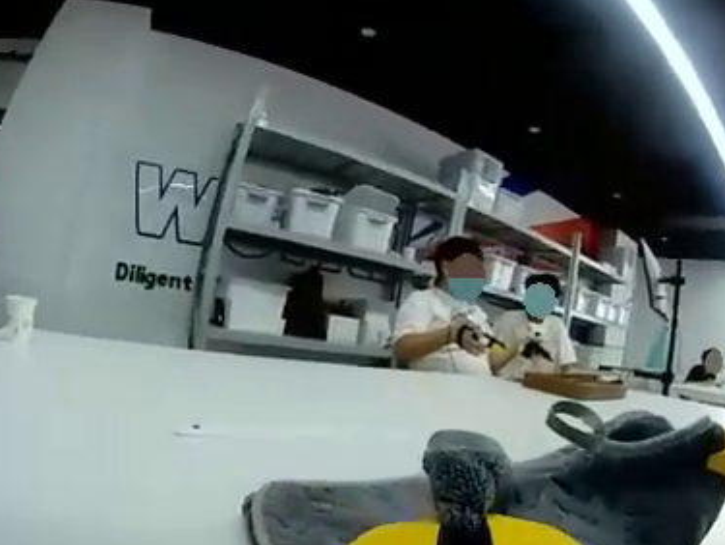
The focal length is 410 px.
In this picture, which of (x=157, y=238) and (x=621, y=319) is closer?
(x=157, y=238)

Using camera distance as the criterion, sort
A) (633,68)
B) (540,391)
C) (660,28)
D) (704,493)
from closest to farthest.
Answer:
1. (704,493)
2. (540,391)
3. (660,28)
4. (633,68)

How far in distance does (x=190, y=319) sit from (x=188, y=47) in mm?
2167

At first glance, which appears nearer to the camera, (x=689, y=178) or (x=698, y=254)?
(x=689, y=178)

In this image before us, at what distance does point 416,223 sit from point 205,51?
7.807ft

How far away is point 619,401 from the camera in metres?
1.151

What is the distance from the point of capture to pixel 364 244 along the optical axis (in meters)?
2.768

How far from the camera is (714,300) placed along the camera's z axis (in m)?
4.057

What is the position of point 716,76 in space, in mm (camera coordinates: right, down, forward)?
(2397, -1617, 1902)

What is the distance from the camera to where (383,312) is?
320.3 cm

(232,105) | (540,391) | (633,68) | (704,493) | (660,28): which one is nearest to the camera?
(704,493)

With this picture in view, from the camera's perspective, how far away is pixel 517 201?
11.079 ft

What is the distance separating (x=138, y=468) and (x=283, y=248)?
2.683 meters

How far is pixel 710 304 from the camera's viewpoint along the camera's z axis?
4084mm

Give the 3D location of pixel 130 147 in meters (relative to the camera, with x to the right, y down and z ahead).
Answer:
(-1.769, -0.967, 2.609)

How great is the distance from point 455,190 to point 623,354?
11.567 feet

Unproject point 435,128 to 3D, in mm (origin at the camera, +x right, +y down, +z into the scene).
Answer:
(675, -1469, 3926)

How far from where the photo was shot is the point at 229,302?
8.157ft

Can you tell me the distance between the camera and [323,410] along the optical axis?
1.980 feet

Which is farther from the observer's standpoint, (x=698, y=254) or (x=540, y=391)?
(x=698, y=254)

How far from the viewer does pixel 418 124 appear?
12.611ft

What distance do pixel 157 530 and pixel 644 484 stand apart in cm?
30.5

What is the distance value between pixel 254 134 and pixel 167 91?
1.024m
